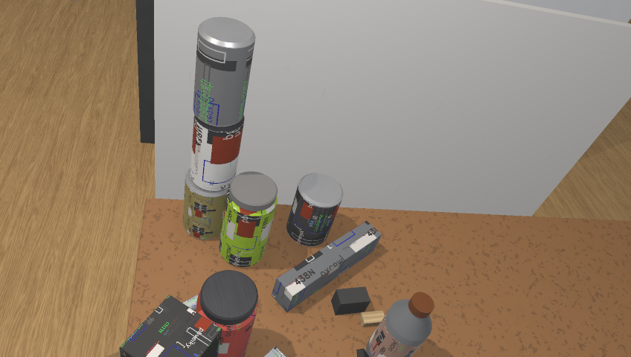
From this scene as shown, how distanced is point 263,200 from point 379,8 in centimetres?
47.1

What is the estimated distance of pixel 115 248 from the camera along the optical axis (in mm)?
1667

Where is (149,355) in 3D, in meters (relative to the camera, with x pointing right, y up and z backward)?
(-0.153, -0.164, -0.438)

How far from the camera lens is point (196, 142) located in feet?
2.09

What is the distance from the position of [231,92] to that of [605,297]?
0.78 meters

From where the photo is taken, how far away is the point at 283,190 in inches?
48.12

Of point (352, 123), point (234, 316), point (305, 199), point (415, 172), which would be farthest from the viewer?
point (415, 172)

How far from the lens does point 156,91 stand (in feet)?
3.15

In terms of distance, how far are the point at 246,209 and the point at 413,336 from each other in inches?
10.82

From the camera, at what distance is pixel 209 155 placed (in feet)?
2.10

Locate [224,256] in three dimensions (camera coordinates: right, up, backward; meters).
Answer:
(-0.142, -0.122, -0.736)

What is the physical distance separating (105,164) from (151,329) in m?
1.64

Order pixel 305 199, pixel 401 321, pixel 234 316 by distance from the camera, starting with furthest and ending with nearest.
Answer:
pixel 305 199 > pixel 401 321 > pixel 234 316

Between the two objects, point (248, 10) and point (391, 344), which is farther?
point (248, 10)

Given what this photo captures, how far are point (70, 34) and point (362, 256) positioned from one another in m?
2.37

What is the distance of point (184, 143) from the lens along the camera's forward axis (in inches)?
42.01

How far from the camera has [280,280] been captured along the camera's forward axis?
68.5 cm

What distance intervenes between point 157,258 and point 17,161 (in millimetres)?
1457

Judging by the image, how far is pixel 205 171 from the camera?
66.1cm

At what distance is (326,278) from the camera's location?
0.73 metres

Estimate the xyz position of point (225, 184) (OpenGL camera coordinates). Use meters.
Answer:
(-0.130, -0.008, -0.688)

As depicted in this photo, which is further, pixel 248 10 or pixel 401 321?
pixel 248 10
